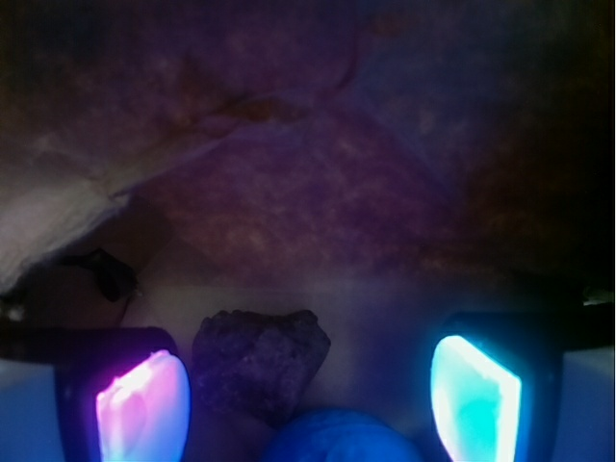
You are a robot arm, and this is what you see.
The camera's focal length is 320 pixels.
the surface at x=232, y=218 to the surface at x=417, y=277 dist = 5.9 centimeters
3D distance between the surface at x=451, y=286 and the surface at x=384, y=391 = 3.8 centimeters
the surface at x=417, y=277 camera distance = 9.9 centimeters
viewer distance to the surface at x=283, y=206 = 9.0 centimeters
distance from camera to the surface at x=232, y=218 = 9.2 centimeters
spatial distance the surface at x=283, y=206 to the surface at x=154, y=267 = 4.8 centimeters
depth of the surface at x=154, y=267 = 10.2 centimeters
